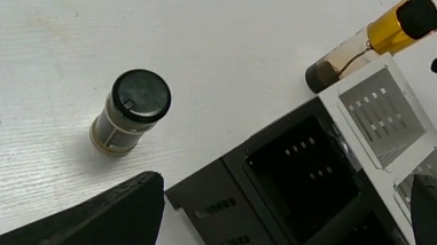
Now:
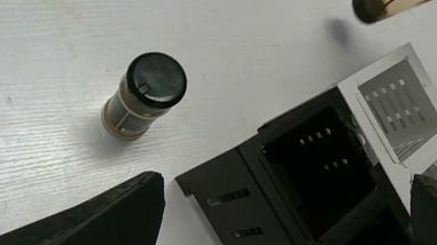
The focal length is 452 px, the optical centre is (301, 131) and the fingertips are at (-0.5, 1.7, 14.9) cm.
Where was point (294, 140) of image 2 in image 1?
[280, 151]
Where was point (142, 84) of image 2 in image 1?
[127, 100]
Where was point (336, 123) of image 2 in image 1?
[319, 131]
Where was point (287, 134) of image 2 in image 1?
[270, 144]
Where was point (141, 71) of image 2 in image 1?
[126, 88]
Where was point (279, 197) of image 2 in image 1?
[264, 205]
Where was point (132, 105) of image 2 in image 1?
[118, 122]
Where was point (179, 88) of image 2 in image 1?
[163, 103]
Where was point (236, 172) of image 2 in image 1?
[222, 182]
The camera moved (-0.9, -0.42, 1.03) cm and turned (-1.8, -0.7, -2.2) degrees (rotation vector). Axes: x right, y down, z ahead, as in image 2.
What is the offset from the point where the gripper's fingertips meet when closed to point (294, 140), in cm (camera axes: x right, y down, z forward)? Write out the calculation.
In image 1: (280, 151)
Lens distortion: small
With the camera's turn undone = (280, 151) rotated by (1.8, 0.7, 2.2) degrees = (285, 136)
Parallax in x = 285 − 294 = -9 px, too small to triangulate
Depth by eye ≈ 40.4 cm
Right of the camera = (x − centre x) × depth / focal length = (294 − 301) × 40.4 / 452 = -0.6 cm
Down from the camera = (y − centre y) × depth / focal length = (140 − 131) × 40.4 / 452 = 0.8 cm
Offset = (right, down, depth) − fingertips = (-0.6, 0.8, 40.4) − (-0.5, 1.7, 14.9) = (-0.1, -0.9, 25.5) cm
Would the fingertips close on that exact spot? no
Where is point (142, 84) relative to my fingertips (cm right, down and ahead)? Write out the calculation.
In image 1: (127, 100)
Lens distortion: small
With the camera's turn undone = (127, 100) rotated by (1.8, 0.7, 2.2) degrees = (134, 79)
Parallax in x = 134 − 142 = -8 px, too small to triangulate
Depth by eye ≈ 30.0 cm
Right of the camera = (x − centre x) × depth / focal length = (142 − 301) × 30.0 / 452 = -10.6 cm
Down from the camera = (y − centre y) × depth / focal length = (84 − 131) × 30.0 / 452 = -3.1 cm
Offset = (right, down, depth) − fingertips = (-10.6, -3.1, 30.0) − (-0.5, 1.7, 14.9) = (-10.1, -4.8, 15.1) cm
Would the fingertips close on that exact spot? no
